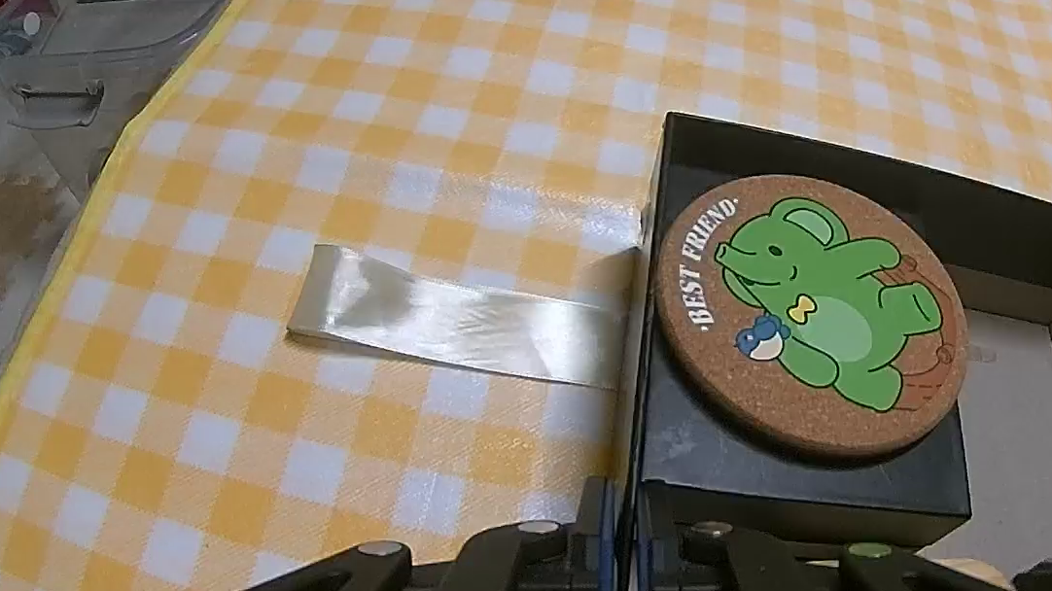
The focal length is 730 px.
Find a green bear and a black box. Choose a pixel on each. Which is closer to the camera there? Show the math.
Green bear: pixel (793, 263), depth ≈ 21.0 cm
Black box: pixel (1031, 260), depth ≈ 25.7 cm
Compare the depths: 21.0 < 25.7
Answer: green bear
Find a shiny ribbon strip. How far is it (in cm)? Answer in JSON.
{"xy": [356, 298], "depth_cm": 23.8}
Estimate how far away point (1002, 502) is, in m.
0.238
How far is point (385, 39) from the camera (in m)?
0.313
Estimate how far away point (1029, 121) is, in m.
0.359
